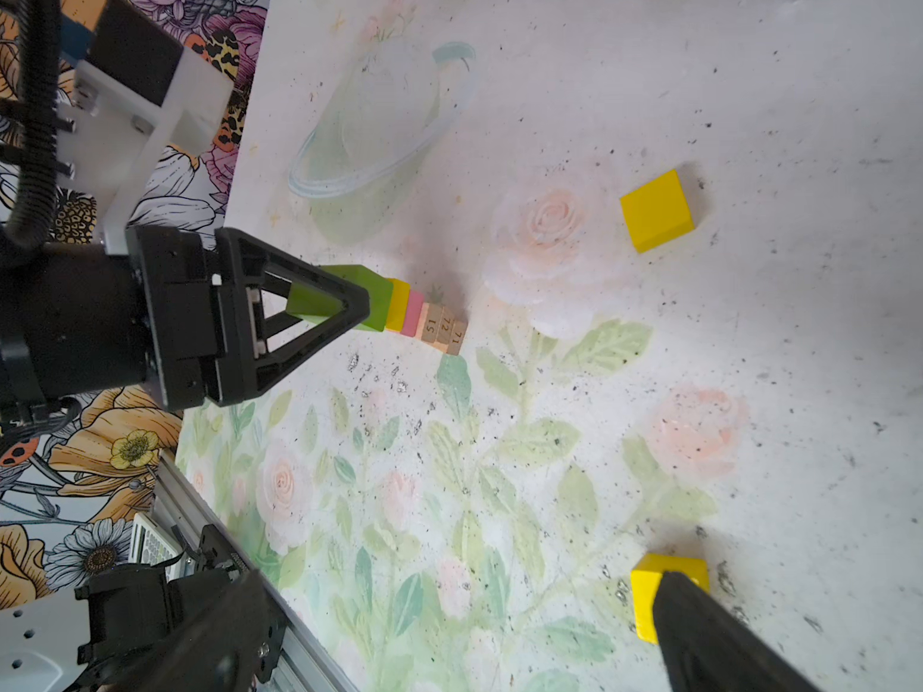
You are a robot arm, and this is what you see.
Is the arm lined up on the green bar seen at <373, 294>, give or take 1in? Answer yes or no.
no
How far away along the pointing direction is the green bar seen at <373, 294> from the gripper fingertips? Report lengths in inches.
6.7in
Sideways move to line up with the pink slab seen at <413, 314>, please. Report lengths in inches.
1.1in left
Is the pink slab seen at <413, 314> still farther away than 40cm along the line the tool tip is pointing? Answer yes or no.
no
